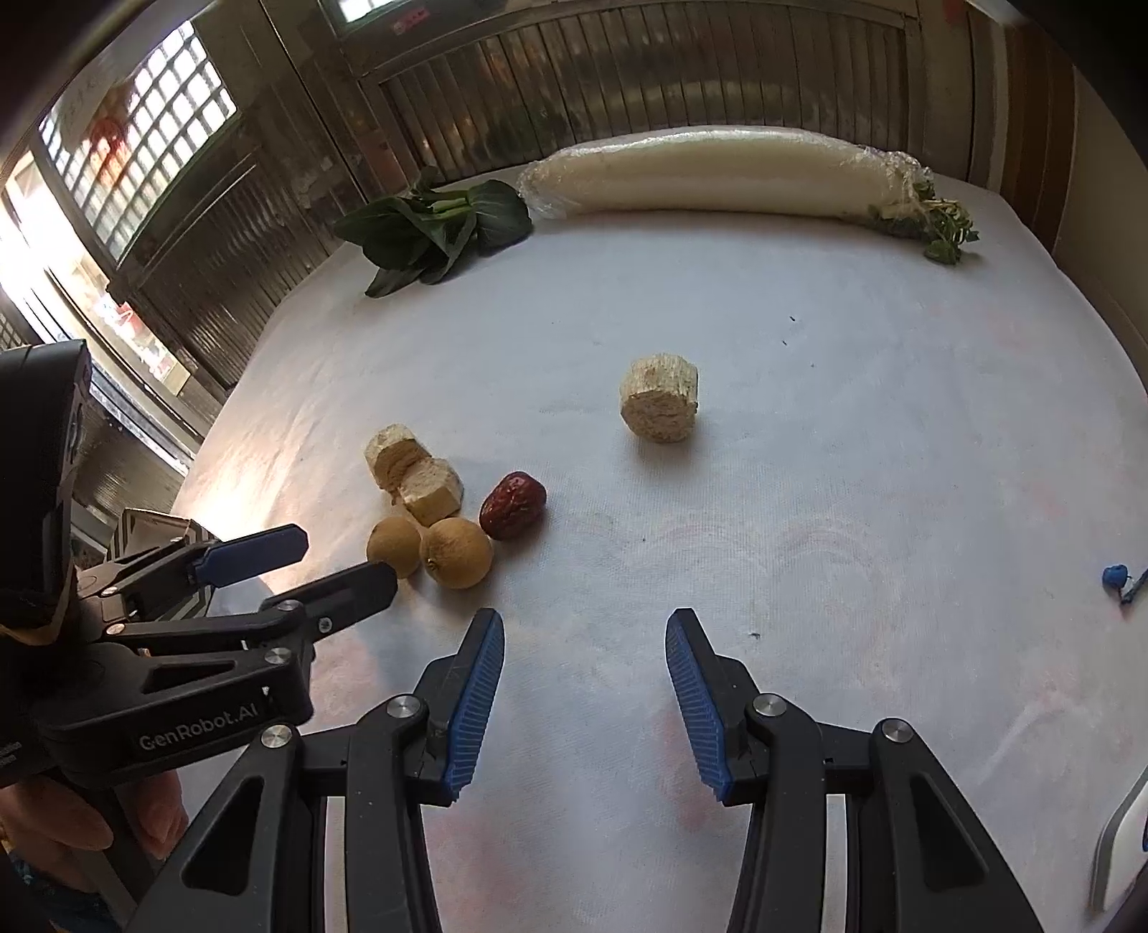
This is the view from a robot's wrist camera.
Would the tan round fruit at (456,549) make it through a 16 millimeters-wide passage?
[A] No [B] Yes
A
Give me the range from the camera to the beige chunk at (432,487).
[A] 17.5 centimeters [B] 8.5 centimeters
A
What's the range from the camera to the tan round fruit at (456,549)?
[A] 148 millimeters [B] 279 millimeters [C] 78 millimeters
A
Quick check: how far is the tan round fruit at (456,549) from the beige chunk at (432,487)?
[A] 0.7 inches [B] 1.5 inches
B
